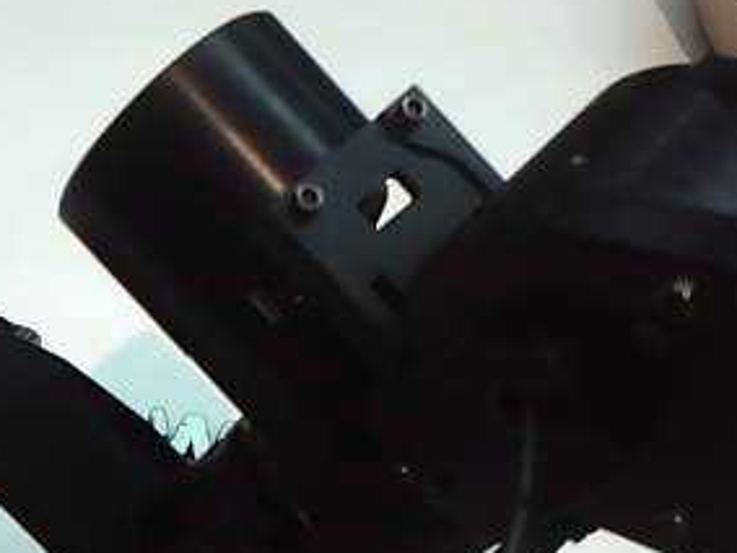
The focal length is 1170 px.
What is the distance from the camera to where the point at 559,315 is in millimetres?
173

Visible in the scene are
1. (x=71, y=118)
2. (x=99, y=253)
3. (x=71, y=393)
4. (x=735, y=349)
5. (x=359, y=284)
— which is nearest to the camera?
(x=735, y=349)

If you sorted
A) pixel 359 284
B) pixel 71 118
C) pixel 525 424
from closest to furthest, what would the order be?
pixel 525 424 < pixel 359 284 < pixel 71 118

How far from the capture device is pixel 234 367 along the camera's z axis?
229 mm

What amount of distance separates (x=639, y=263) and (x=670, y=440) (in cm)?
2.5

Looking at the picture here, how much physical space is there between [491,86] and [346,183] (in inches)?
13.29

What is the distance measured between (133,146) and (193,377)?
0.221 m

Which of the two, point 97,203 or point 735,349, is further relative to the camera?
point 97,203

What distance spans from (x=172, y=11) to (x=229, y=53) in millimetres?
321

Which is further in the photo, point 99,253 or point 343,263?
point 99,253

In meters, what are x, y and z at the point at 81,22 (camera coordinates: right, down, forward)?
(-0.123, -0.109, 0.509)

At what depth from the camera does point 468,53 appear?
54.9 cm

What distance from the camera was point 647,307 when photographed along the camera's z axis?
162 millimetres

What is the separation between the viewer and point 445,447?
19.8 centimetres

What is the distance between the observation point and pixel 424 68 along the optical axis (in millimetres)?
538

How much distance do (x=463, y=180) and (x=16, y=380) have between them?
0.124m

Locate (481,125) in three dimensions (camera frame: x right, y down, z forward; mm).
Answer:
(48, -64, 527)

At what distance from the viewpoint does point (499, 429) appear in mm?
186

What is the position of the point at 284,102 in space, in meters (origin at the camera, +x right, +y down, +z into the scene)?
(-0.015, -0.031, 0.218)

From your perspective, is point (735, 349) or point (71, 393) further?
point (71, 393)

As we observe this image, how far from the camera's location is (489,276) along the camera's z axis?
18.1 cm

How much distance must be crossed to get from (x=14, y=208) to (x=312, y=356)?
10.48 inches

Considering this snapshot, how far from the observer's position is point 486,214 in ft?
0.624
